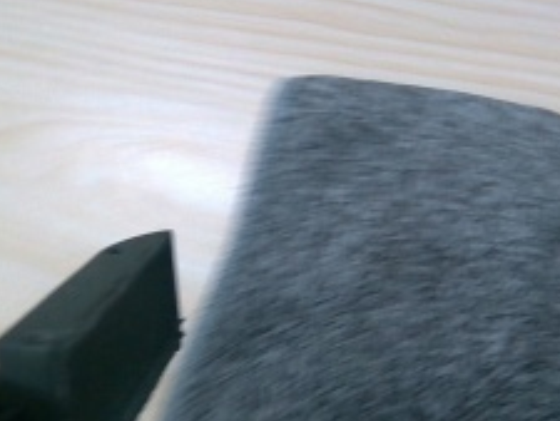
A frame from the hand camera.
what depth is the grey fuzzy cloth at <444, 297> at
Estimated at 148 millimetres.
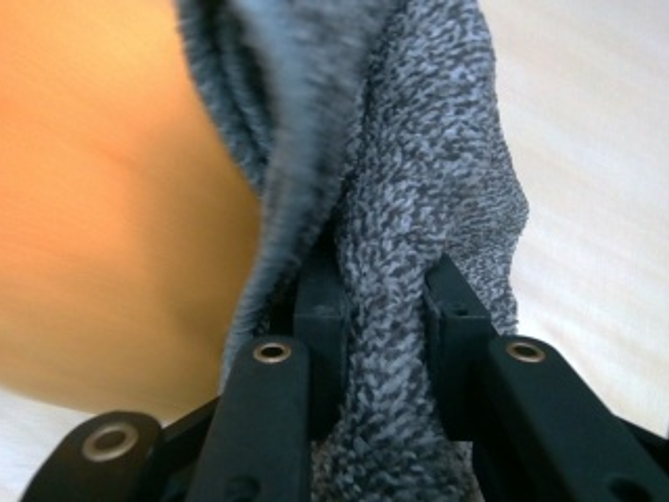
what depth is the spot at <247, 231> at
Estimated at 196 millimetres.
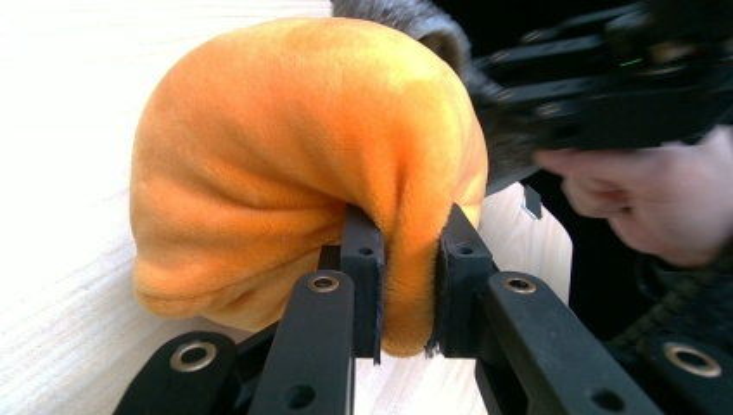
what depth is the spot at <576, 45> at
Estimated at 180 millimetres.
